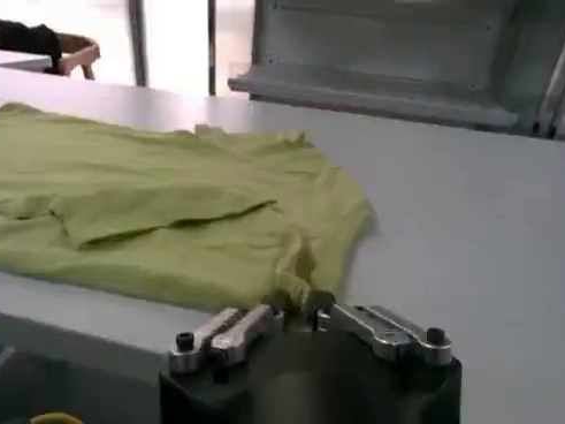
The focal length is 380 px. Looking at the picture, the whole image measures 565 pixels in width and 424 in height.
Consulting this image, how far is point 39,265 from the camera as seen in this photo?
0.813 feet

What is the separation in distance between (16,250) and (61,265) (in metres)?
0.04

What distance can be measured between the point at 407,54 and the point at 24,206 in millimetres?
1441

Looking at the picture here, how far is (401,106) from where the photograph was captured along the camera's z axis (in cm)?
117.1

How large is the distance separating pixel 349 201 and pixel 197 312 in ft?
0.62

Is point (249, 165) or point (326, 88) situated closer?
point (249, 165)

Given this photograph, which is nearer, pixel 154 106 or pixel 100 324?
pixel 100 324

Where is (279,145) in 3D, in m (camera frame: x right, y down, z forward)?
(-0.004, -0.081, 0.473)

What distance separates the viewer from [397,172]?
0.46 meters

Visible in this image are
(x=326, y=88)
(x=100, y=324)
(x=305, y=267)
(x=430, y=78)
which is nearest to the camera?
(x=100, y=324)

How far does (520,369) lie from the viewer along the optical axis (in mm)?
204

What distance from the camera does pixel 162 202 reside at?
0.32 meters

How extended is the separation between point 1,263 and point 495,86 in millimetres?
1558

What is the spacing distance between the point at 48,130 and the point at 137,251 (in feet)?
1.01

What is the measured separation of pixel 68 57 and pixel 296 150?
1443mm

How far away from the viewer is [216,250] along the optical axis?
10.75 inches

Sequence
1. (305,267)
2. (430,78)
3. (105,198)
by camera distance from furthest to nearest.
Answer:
(430,78) → (105,198) → (305,267)

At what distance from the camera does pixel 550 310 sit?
250 millimetres

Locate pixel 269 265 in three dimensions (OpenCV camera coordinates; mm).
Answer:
(-9, 37, 261)

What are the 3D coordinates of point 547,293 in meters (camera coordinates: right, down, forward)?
(0.190, 0.058, 0.266)

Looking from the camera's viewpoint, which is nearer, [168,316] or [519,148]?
[168,316]

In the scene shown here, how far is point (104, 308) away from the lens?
225 millimetres

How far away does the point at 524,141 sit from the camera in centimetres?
62.5
